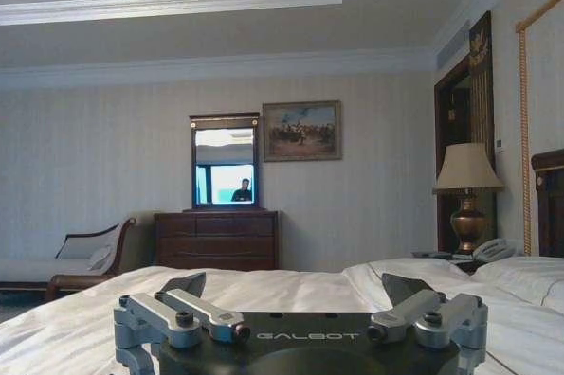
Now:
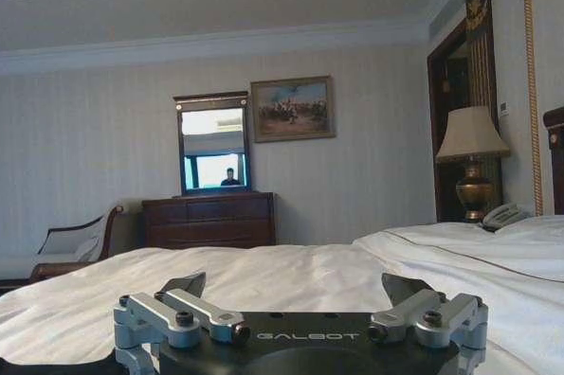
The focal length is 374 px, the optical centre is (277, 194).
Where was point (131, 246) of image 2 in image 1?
[141, 258]
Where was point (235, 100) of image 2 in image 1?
[247, 120]
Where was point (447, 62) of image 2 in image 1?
[454, 91]
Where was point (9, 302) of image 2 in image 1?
[29, 321]
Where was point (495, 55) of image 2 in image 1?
[493, 93]
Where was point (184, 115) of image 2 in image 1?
[198, 133]
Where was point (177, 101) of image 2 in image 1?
[192, 119]
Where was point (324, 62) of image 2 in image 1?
[334, 87]
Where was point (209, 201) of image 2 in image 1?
[217, 216]
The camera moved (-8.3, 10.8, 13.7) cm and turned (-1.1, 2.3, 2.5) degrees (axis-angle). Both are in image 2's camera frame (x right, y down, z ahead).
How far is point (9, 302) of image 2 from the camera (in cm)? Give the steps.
In image 1: (29, 321)
Lens distortion: small
Without the rotation = (29, 321) rotated by (1.1, -2.3, -2.5) degrees = (14, 328)
Disparity in y = 328 − 302 = 26 px
Pixels from centre = 328 − 194 = 134 px
Depth = (focal length × move down − pixels from centre × move ahead) ÷ disparity = (374 × 10.8 − 134 × 13.7) ÷ 26 = (4039.2 − 1835.8) ÷ 26 = 2203.4 ÷ 26 = 84.7 cm
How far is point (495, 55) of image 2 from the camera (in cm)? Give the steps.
In image 1: (493, 93)
Lens distortion: small
Without the rotation = (493, 93) rotated by (1.1, -2.3, -2.5) degrees = (470, 79)
Disparity in x = 470 − 495 = -25 px
Pixels from centre = 470 − 277 = 193 px
Depth = (focal length × move right − pixels from centre × move ahead) ÷ disparity = (374 × (-8.3) − 193 × 13.7) ÷ (-25) = (-3104.2 − 2644.1) ÷ (-25) = -5748.3 ÷ (-25) = 229.9 cm
